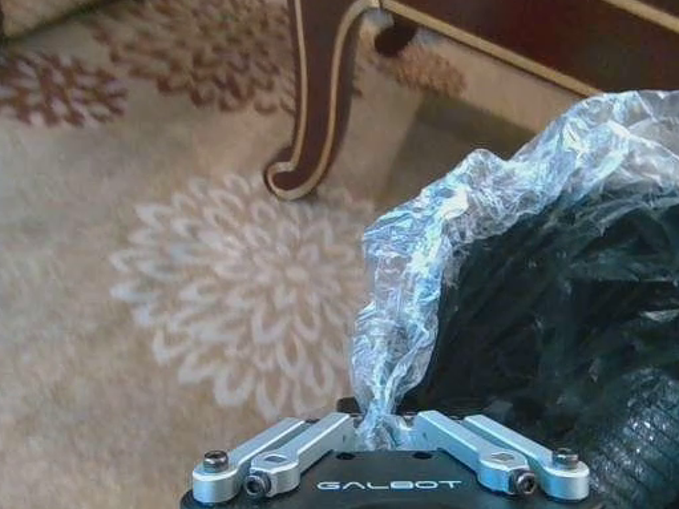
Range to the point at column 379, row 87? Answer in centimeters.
I'd say 118.2 cm.
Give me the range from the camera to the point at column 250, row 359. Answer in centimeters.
58.2 cm.
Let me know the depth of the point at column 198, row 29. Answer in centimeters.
Depth: 112.0 cm.
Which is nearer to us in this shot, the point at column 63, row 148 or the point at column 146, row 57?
The point at column 63, row 148, I think.
